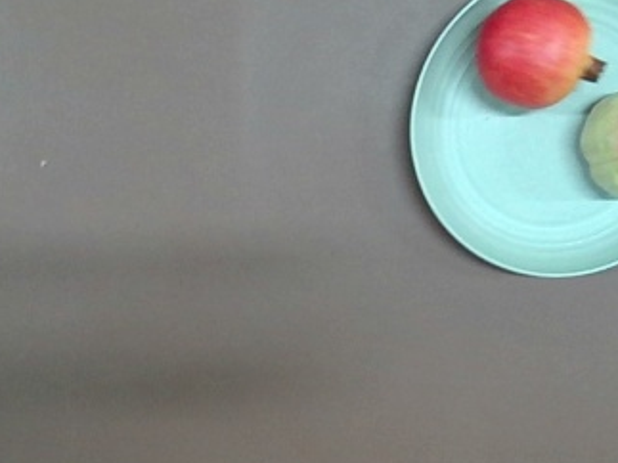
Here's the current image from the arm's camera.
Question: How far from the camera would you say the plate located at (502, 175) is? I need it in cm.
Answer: 56.8 cm or so.

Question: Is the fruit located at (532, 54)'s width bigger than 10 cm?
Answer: no

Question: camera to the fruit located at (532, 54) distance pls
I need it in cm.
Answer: The fruit located at (532, 54) sits about 48.5 cm away.

